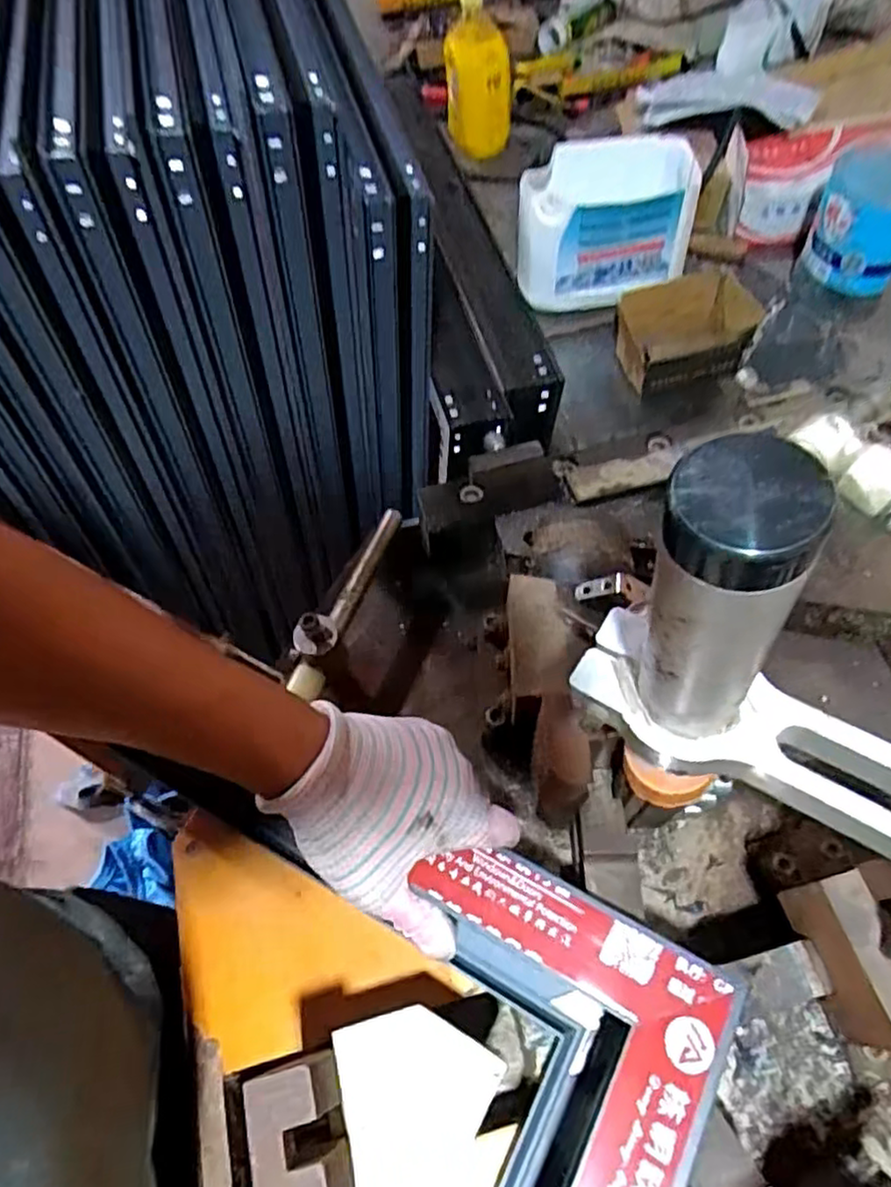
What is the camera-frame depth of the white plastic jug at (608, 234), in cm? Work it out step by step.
Edges: (518, 223), (693, 223)
Actual size across the view ~ 22.0 cm
Size in the image = 693 - 518 = 175 px
Focal length ~ 690 px
Depth = focal length * actual size / size in the image = 690 * 22.0 / 175 = 86.7 cm
